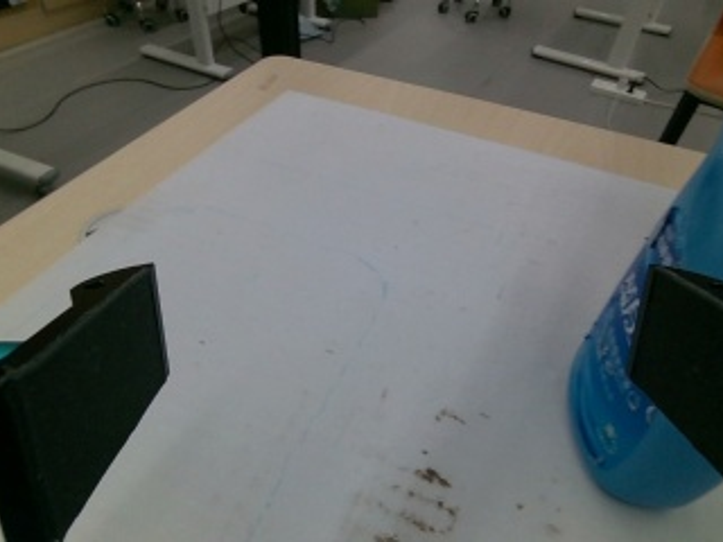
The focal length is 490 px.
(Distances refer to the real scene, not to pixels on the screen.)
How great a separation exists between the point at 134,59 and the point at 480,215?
7.374 feet

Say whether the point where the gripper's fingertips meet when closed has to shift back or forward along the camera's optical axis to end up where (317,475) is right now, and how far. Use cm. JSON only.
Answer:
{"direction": "forward", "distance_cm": 10.9}

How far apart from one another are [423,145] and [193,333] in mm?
263

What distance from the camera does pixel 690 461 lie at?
184mm

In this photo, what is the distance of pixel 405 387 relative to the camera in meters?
0.26

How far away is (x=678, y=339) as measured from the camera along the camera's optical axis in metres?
0.09

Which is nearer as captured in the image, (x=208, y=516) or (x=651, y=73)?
(x=208, y=516)

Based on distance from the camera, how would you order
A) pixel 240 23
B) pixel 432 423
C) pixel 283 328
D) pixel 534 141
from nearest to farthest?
1. pixel 432 423
2. pixel 283 328
3. pixel 534 141
4. pixel 240 23

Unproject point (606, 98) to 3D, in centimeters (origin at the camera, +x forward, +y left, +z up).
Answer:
(206.1, -102.7, 72.5)

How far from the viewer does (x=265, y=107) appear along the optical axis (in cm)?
47.8

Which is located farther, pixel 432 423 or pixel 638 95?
pixel 638 95

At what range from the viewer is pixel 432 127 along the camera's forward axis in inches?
18.15

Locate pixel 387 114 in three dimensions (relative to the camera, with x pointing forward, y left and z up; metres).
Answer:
(0.518, -0.027, 0.166)

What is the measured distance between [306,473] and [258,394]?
4.9 cm

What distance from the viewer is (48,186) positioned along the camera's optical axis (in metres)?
1.44

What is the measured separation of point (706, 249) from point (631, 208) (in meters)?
0.24

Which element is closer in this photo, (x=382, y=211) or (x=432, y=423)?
(x=432, y=423)

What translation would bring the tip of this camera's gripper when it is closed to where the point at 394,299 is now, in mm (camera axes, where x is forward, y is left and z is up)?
(189, -13, -10)

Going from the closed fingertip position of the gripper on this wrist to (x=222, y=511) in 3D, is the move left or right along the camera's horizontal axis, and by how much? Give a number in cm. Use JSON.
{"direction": "left", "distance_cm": 6.7}

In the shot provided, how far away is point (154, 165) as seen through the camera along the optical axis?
43.2cm

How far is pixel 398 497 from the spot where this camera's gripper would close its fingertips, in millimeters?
140

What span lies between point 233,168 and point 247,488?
26.2 centimetres

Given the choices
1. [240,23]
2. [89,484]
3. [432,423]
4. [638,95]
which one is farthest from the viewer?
[240,23]

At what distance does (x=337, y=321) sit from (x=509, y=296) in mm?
109

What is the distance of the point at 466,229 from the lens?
35.5cm

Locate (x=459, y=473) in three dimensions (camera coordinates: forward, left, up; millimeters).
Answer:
(227, -45, -93)

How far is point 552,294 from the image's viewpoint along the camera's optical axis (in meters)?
0.31
